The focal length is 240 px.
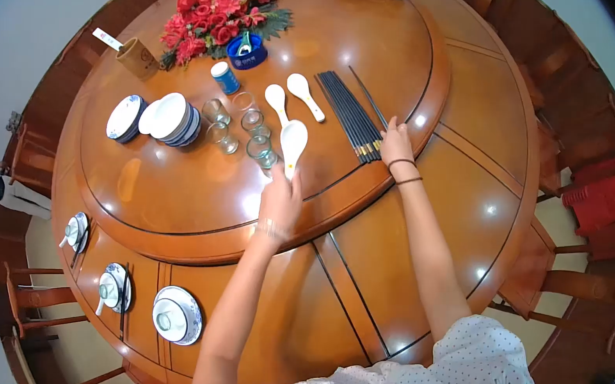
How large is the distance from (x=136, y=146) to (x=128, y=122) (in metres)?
0.105

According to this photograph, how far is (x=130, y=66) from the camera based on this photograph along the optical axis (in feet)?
1.944

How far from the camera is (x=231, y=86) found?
1.799 ft

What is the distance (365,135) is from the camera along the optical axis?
49.9cm

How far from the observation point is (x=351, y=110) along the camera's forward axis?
519 millimetres

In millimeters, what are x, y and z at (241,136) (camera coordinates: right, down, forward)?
(-152, -133, 538)

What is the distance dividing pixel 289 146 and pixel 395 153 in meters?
0.184

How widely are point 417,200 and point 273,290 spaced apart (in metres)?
0.357

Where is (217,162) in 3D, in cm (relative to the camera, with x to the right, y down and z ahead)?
(-20.8, -7.0, 53.0)

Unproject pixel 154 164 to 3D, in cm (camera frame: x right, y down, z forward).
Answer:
(-40.8, -8.0, 54.7)

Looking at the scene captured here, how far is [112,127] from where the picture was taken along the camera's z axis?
567mm

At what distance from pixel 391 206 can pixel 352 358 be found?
0.351 metres

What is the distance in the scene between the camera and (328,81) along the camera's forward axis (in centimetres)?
55.5

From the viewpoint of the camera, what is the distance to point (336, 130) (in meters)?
0.539

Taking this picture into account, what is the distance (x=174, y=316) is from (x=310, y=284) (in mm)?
378

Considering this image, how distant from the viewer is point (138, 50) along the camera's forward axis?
560mm

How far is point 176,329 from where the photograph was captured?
46.2 cm
